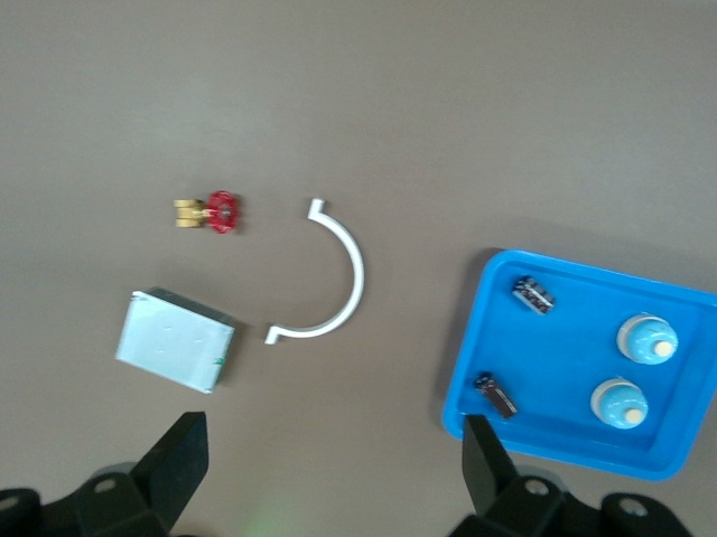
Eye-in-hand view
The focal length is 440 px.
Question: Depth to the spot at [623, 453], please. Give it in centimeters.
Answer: Around 59.1 centimeters.

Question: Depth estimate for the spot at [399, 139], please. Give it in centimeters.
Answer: 53.2 centimeters.

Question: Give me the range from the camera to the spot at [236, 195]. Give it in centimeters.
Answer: Roughly 55.0 centimeters from the viewpoint.

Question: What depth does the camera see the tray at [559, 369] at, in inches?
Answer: 22.9 inches.

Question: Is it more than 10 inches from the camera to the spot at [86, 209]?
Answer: Yes.

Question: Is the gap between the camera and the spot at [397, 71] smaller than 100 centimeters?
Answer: Yes.

